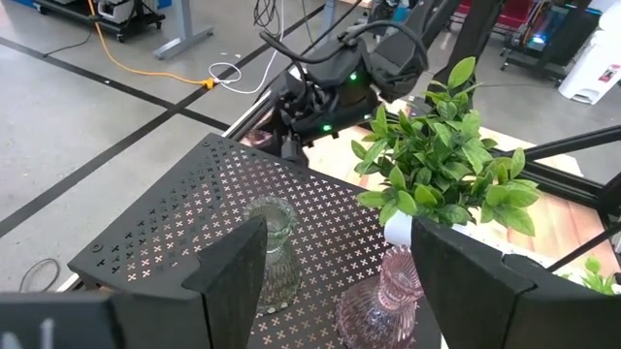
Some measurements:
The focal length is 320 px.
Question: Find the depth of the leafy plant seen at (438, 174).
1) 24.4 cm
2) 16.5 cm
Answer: 1

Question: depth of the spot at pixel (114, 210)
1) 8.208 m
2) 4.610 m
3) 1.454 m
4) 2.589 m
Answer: 3

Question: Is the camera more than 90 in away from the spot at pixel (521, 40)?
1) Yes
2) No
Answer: 1

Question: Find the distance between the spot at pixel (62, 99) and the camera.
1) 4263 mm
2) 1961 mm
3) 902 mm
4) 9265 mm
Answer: 2

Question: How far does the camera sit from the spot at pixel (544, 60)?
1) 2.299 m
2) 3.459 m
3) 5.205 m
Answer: 2

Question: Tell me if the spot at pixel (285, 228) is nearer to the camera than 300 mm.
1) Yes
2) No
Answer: 1

